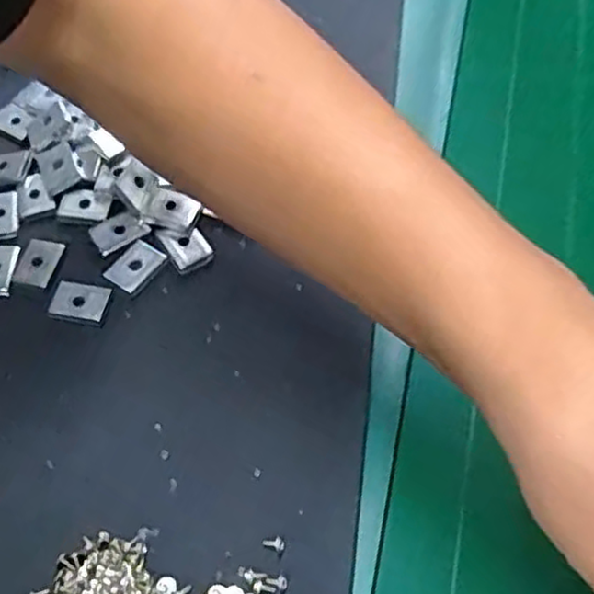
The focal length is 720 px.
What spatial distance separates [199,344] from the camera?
0.34 meters

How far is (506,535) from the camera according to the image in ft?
0.97

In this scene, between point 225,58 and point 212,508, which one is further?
point 212,508

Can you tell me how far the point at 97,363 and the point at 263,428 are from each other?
8.5 cm

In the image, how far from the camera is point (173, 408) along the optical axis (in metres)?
0.32

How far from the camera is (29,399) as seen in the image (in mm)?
316

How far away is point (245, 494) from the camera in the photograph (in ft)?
0.96

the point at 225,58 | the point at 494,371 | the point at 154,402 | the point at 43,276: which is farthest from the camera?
the point at 43,276

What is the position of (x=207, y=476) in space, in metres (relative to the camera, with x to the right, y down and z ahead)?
(-0.038, 0.077, 0.297)

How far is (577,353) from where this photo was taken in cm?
21.2

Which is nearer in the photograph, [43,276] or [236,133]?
[236,133]

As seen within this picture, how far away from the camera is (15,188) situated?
15.22 inches

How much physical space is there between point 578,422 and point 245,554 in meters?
0.14

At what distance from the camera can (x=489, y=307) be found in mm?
216

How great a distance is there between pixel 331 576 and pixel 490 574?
0.07 metres

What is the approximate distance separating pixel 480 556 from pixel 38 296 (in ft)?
0.77

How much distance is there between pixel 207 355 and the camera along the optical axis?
0.33 metres

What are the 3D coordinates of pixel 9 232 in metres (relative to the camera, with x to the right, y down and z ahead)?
(-0.153, -0.034, 0.372)

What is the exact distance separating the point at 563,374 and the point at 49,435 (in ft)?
0.69

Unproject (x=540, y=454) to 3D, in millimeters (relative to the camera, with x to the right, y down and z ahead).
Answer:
(68, 46, 214)

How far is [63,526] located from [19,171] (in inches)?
8.14

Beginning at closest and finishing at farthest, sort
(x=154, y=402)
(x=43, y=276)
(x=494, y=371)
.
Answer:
(x=494, y=371) < (x=154, y=402) < (x=43, y=276)
